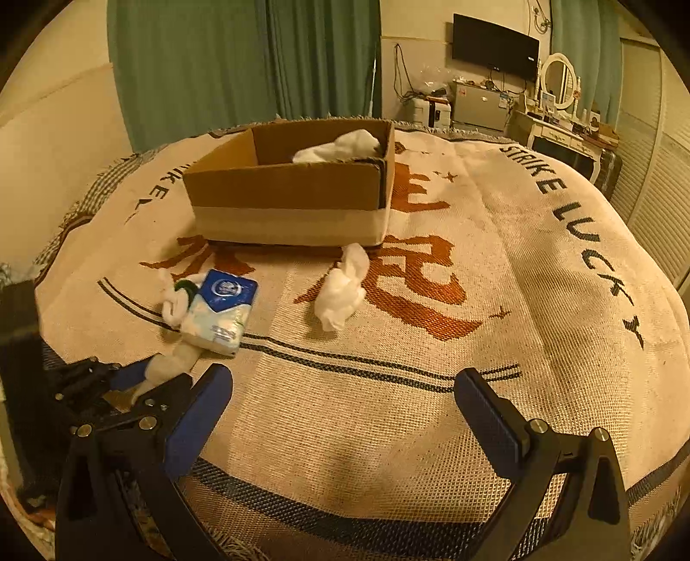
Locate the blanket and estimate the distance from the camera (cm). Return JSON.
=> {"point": [388, 409], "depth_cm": 18}
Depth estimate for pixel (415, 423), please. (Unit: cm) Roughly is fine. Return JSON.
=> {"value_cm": 17}
